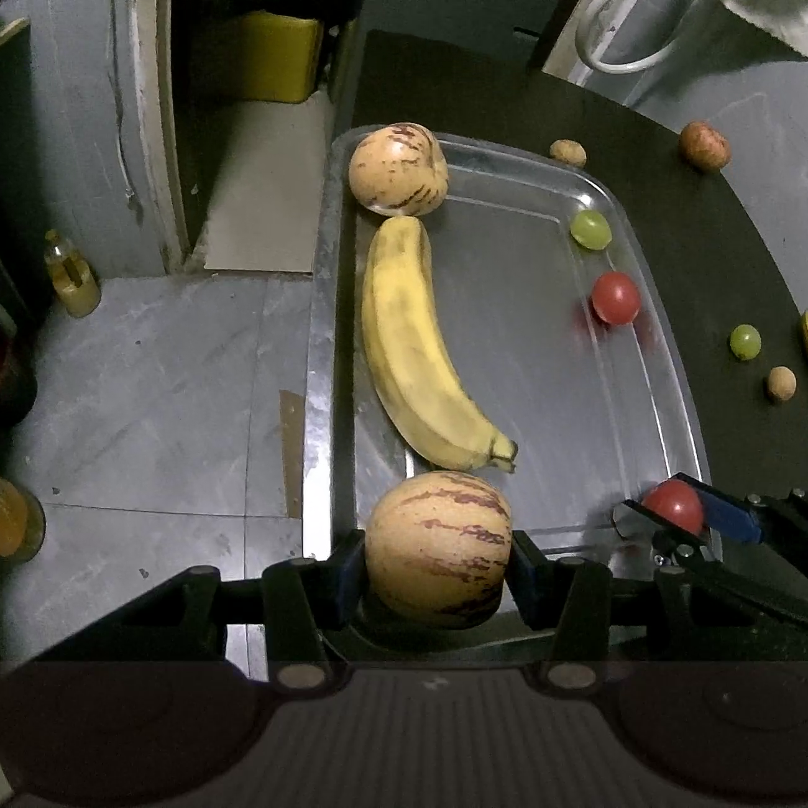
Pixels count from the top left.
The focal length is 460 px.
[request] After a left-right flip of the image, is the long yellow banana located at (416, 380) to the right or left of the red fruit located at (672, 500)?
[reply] right
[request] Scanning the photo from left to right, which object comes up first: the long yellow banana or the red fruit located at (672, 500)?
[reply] the long yellow banana
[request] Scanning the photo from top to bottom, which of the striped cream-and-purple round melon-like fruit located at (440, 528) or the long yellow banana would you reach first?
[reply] the long yellow banana
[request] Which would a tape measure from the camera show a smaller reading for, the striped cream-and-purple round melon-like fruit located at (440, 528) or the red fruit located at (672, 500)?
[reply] the striped cream-and-purple round melon-like fruit
